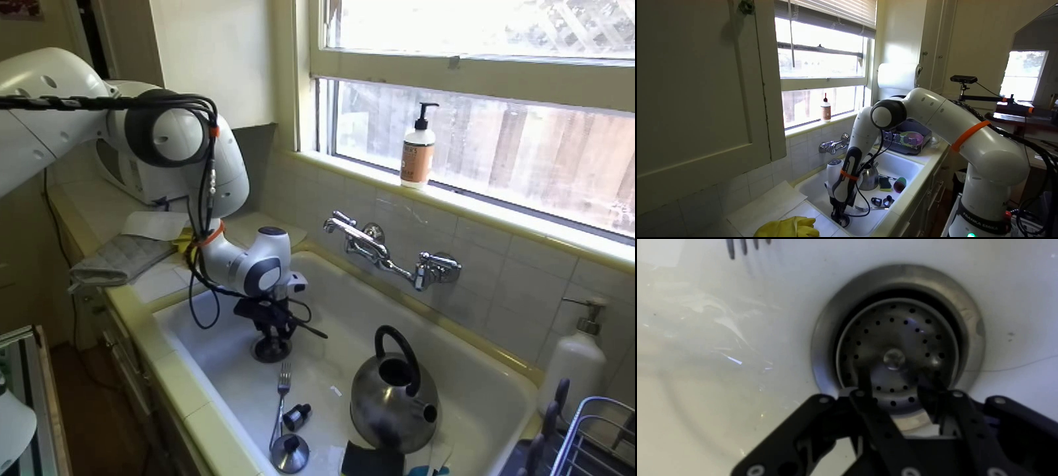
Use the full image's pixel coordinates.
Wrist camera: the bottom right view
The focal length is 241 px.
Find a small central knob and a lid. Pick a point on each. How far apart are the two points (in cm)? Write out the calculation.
Small central knob: pixel (894, 358), depth ≈ 15.7 cm
Lid: pixel (890, 334), depth ≈ 15.2 cm
Offset in the image plane ≈ 1.6 cm
Depth offset = 15.7 − 15.2 = 0.5 cm
Total distance = √(offset in the image plane² + depth offset²) = √(1.6² + 0.5²) = 1.7 cm
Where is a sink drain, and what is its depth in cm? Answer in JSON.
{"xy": [824, 344], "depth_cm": 15.4}
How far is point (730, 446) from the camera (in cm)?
17.7
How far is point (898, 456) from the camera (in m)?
0.075
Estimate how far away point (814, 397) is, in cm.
12.0
